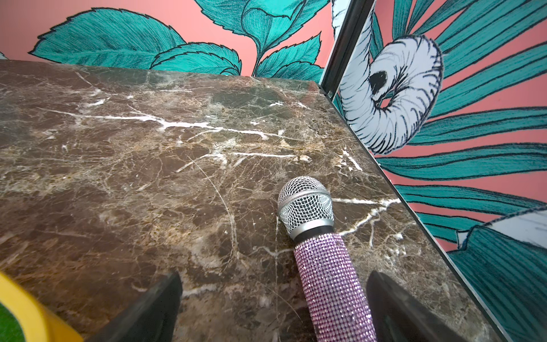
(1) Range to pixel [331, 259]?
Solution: 14 cm
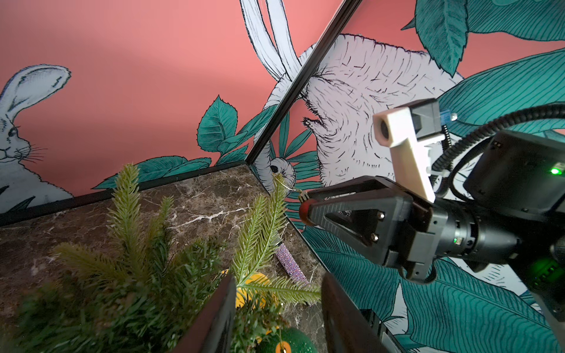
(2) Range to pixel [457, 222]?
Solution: 18 cm
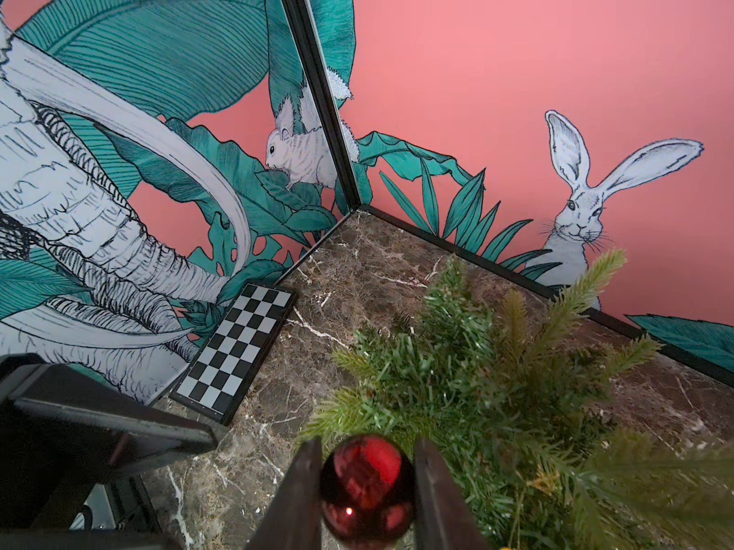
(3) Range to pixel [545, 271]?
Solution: 59 cm
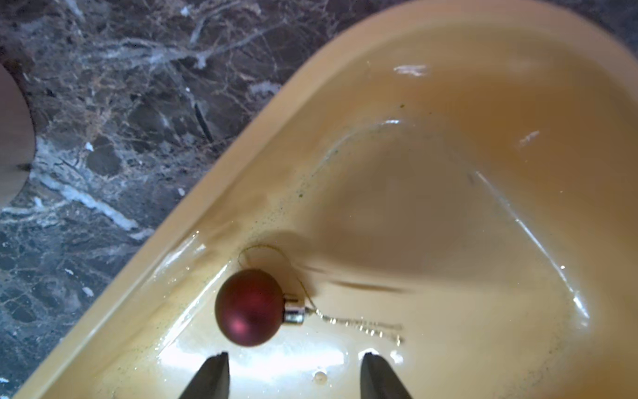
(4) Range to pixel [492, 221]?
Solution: 14 cm
